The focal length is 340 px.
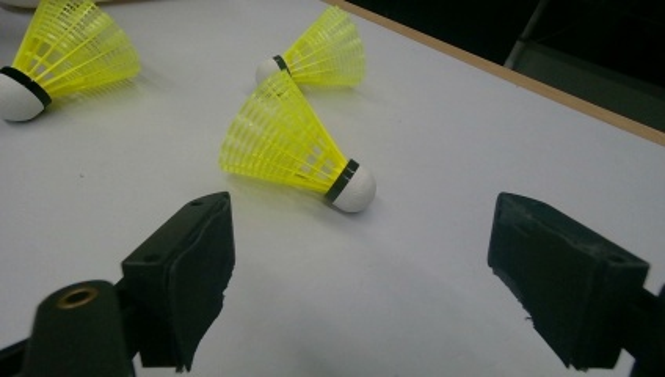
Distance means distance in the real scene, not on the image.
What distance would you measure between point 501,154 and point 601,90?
5.002ft

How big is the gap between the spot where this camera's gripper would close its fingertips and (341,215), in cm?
8.0

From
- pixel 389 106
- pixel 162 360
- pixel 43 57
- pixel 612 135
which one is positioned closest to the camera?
pixel 162 360

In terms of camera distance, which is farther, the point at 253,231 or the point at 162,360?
the point at 253,231

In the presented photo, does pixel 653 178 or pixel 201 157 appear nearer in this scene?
pixel 201 157

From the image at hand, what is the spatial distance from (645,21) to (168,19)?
1650 mm

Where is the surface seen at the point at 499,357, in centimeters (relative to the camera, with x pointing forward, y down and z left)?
(14.9, 7.5, -7.4)

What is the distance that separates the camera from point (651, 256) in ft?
0.70

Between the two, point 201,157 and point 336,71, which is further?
point 336,71

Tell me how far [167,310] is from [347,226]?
130 millimetres

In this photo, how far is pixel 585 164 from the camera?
27.9 cm

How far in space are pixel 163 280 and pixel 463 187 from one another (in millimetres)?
206

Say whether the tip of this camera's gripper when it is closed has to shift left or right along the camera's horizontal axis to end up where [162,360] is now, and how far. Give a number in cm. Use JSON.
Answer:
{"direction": "left", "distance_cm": 4.1}

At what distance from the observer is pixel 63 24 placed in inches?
8.32

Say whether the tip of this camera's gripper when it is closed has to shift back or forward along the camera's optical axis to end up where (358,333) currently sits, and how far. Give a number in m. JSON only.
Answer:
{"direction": "forward", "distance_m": 0.033}

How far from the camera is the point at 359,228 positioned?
0.19 m

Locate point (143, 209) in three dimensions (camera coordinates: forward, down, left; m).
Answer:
(0.172, 0.011, 0.096)

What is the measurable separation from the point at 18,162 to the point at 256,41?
22.4 cm

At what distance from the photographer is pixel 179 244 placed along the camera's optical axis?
70mm

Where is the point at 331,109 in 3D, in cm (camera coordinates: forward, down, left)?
(27.1, -6.3, 0.0)

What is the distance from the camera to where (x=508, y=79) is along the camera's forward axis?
1.368 ft

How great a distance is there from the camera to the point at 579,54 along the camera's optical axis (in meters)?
1.41

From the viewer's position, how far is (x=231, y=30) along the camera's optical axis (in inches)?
13.60

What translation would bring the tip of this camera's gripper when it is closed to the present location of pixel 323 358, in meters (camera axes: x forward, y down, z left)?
(0.024, 0.062, 0.012)

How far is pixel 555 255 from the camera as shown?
0.237 feet

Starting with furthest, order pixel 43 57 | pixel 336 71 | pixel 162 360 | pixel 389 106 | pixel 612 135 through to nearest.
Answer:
pixel 612 135, pixel 389 106, pixel 336 71, pixel 43 57, pixel 162 360

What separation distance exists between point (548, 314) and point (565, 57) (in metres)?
1.72
